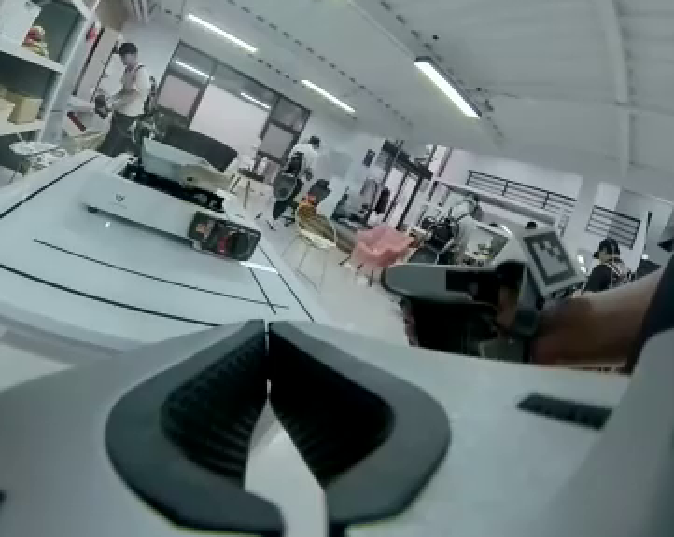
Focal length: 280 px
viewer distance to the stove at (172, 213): 0.4 metres.
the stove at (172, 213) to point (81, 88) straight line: 4.5 metres.
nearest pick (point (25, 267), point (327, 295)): Point (25, 267).
